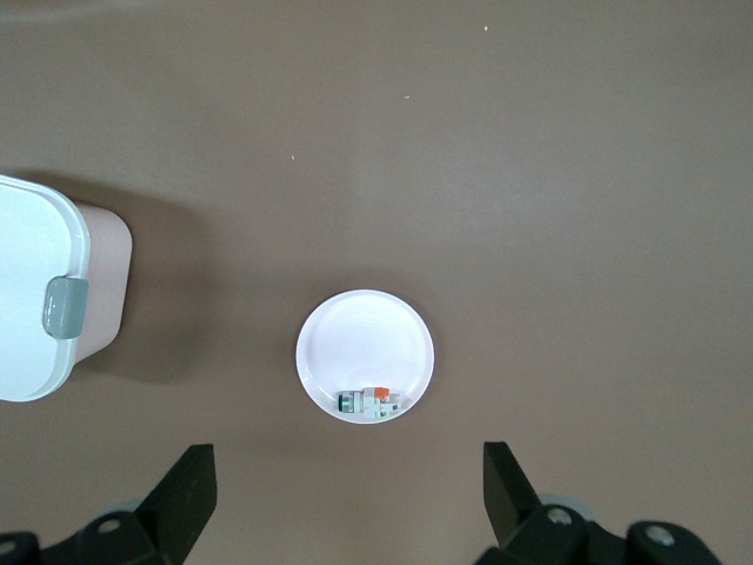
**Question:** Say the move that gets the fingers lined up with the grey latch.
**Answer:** Left 311 millimetres / up 14 millimetres

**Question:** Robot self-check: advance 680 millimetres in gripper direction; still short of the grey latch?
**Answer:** Nope

